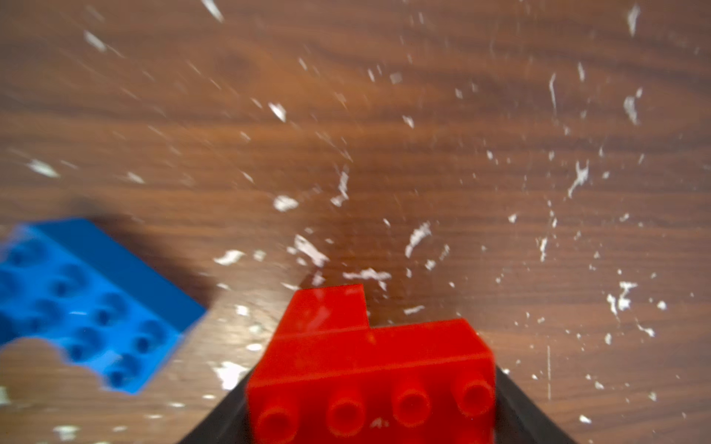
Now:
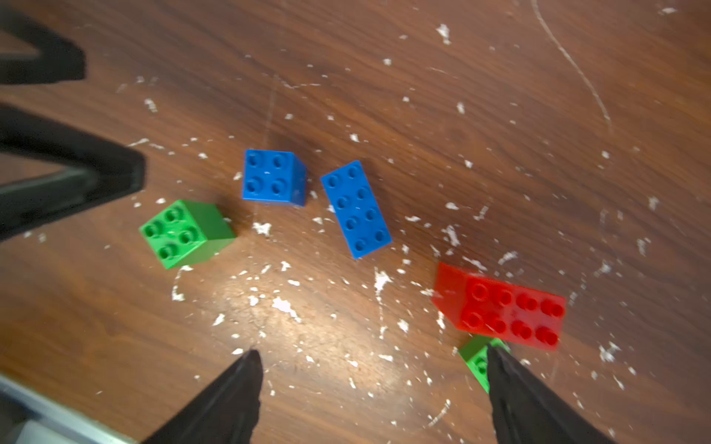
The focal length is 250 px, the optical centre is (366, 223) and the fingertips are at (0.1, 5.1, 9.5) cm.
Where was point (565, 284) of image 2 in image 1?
[525, 234]
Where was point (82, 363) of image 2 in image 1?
out of view
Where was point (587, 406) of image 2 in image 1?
[610, 381]
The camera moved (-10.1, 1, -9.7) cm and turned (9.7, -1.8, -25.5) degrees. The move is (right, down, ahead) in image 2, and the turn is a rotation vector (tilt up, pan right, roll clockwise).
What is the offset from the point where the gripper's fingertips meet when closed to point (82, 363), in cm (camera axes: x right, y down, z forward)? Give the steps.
Same point in image 1: out of view, so can't triangulate
Depth ≈ 20.0 cm
Right of the camera ≈ -22.8 cm
Down from the camera ≈ 10.4 cm
Offset = (right, down, depth) - fingertips = (-22.8, 10.4, 20.0) - (0.1, 5.1, 9.5) = (-22.9, 5.3, 10.5) cm
Between the fingers? no
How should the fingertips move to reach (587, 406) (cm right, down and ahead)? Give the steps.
Same point in image 1: (610, 381)
Lens distortion: small
Without the rotation = (610, 381) rotated by (-9.7, 1.8, 25.5) degrees = (549, 572)
Shift in y = 572 - 406 = 166 px
Pixels from centre = 572 - 223 = 349 px
Depth = (focal length · move down - pixels from centre · move ahead) / shift = (250 · 1 - 349 · (-9.7)) / 166 = (250 - (-3385.3)) / 166 = 3635.3 / 166 = 21.9 cm
Right of the camera ≈ 19.5 cm
Down from the camera ≈ 15.0 cm
Offset = (right, down, depth) - fingertips = (19.5, 15.0, 21.9) - (0.1, 5.1, 9.5) = (19.4, 9.9, 12.4) cm
Between the fingers? no
